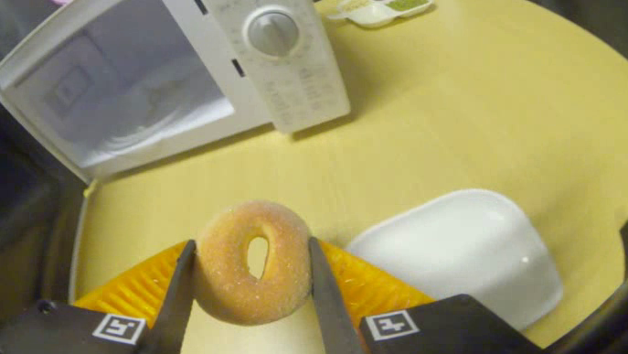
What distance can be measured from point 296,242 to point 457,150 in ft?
0.634

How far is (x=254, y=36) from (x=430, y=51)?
265 mm

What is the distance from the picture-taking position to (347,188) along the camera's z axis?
0.271 m

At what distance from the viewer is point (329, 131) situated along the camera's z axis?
32.4 cm

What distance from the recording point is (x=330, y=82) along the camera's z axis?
0.271 meters

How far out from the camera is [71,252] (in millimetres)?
307

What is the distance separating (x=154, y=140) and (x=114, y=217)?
140mm

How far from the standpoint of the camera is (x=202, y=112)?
333mm

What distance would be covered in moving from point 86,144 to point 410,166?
1.487ft

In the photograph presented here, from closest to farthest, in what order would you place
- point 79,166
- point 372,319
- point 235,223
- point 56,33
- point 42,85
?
point 372,319 → point 235,223 → point 56,33 → point 42,85 → point 79,166

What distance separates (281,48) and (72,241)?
0.423m

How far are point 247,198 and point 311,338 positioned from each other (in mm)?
174

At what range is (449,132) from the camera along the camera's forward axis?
0.270 meters

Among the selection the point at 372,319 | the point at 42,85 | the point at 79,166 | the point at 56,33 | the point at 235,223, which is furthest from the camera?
the point at 79,166

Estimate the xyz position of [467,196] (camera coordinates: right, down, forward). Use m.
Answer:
(0.129, 0.024, 0.220)

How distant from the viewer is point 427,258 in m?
0.206

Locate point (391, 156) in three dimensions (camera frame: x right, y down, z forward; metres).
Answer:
(0.076, -0.019, 0.277)

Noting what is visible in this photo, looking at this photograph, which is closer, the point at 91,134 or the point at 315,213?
the point at 315,213

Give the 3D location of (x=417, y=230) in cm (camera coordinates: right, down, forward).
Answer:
(8.4, 5.0, 22.2)

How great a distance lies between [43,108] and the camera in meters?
0.280

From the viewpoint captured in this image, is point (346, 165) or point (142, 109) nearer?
point (346, 165)

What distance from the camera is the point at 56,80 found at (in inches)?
11.24

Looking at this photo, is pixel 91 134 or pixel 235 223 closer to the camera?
pixel 235 223
